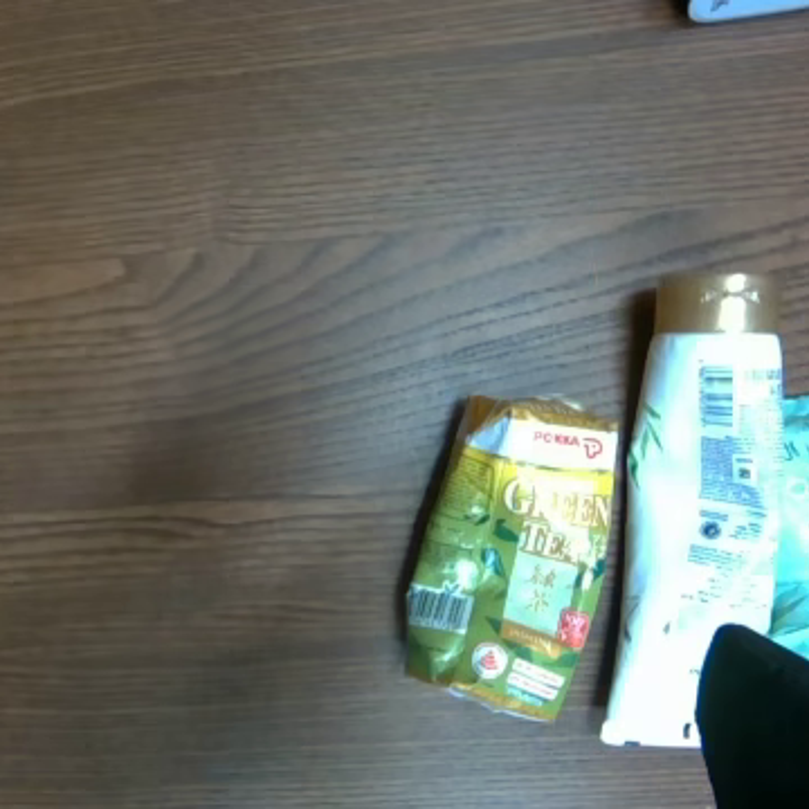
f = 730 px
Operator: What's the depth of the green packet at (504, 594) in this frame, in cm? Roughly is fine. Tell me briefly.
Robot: The range from the camera to the green packet at (504, 594) is 32 centimeters.
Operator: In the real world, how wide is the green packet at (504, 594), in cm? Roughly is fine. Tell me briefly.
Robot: The green packet at (504, 594) has a width of 7 centimeters.
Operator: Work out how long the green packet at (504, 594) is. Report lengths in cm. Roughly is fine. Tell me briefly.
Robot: Physically, the green packet at (504, 594) is about 13 centimeters in length.
